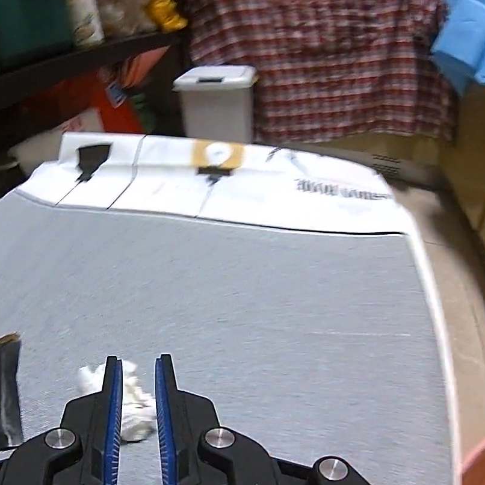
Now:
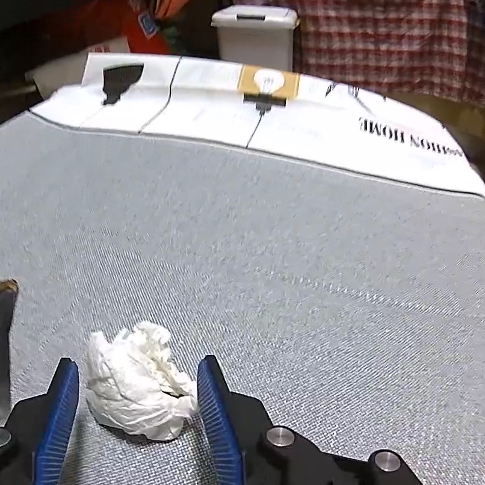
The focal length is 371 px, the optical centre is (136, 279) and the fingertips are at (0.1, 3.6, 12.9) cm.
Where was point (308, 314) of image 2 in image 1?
[246, 349]
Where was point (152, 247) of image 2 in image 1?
[121, 305]
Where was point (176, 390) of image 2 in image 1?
[141, 404]
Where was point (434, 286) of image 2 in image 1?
[358, 317]
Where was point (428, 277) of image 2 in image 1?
[351, 310]
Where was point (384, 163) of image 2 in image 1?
[314, 217]
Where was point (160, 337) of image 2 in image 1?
[128, 368]
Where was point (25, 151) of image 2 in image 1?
[14, 227]
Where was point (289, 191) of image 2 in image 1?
[232, 251]
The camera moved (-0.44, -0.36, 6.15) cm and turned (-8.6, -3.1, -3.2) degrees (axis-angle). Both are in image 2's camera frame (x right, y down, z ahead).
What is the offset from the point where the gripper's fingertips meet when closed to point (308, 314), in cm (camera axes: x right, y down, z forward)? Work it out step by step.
Match in image 1: (246, 349)
Lens distortion: too large to triangulate
Depth by eye ≈ 15.7 cm
Right of the camera ≈ 7.9 cm
Down from the camera ≈ 1.6 cm
From the fingertips = (right, down, depth) − fingertips = (7.9, 1.6, 15.7) − (0.1, 3.6, 12.9) = (7.8, -2.0, 2.8) cm
If I closed now, would that point be between the fingertips? no
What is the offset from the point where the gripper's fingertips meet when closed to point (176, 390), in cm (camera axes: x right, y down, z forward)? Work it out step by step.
Match in image 1: (141, 404)
Lens distortion: too large to triangulate
Depth by eye ≈ 13.1 cm
Right of the camera ≈ 1.4 cm
Down from the camera ≈ 4.1 cm
From the fingertips = (right, down, depth) − fingertips = (1.4, 4.1, 13.1) − (0.1, 3.6, 12.9) = (1.3, 0.5, 0.2) cm
If I closed now, would that point be between the fingertips? yes
